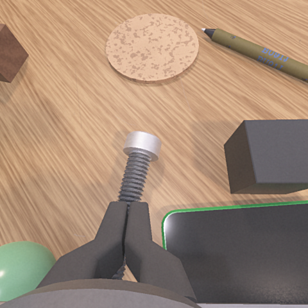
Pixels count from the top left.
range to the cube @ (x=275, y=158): 9.7 cm.
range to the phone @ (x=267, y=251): 10.7 cm.
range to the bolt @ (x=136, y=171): 11.4 cm.
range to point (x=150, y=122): 14.8 cm.
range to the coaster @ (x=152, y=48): 17.2 cm.
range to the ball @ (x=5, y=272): 7.9 cm.
